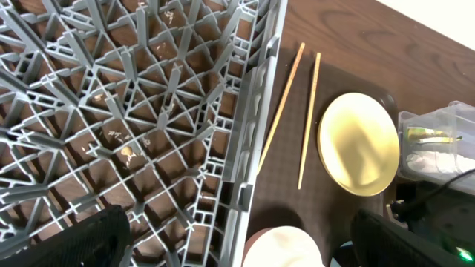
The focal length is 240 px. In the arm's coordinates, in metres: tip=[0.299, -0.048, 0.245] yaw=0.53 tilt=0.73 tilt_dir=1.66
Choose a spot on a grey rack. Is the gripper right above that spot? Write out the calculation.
Grey rack: pixel (47, 36)
Going straight down, the gripper lands at: (171, 191)
Error right in the image ≈ -0.160 m
Error up in the image ≈ 0.184 m
Image right, in the arm's axes = (cos(yaw), sin(yaw)) = (cos(0.53), sin(0.53)) = (0.863, 0.506)
Image up, in the arm's axes = (-sin(yaw), cos(yaw)) = (-0.506, 0.863)
Move = error right × image right + error up × image up = -0.160 × (0.863, 0.506) + 0.184 × (-0.506, 0.863) = (-0.231, 0.078) m
Goal = tip + move = (0.299, -0.048) + (-0.231, 0.078) = (0.068, 0.030) m
Length of the move = √((-0.231)² + 0.078²) = 0.244 m
Lined up (within 0.02 m)? 0.244 ≥ 0.02, so no
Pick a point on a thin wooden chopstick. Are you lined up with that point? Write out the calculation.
Thin wooden chopstick: pixel (302, 44)
Going straight down, the gripper lands at: (171, 191)
Error right in the image ≈ 0.212 m
Error up in the image ≈ 0.259 m
Image right, in the arm's axes = (cos(yaw), sin(yaw)) = (cos(0.53), sin(0.53)) = (0.863, 0.506)
Image up, in the arm's axes = (-sin(yaw), cos(yaw)) = (-0.506, 0.863)
Move = error right × image right + error up × image up = 0.212 × (0.863, 0.506) + 0.259 × (-0.506, 0.863) = (0.052, 0.331) m
Goal = tip + move = (0.299, -0.048) + (0.052, 0.331) = (0.351, 0.283) m
Length of the move = √(0.052² + 0.331²) = 0.335 m
Lined up (within 0.02 m)? 0.335 ≥ 0.02, so no
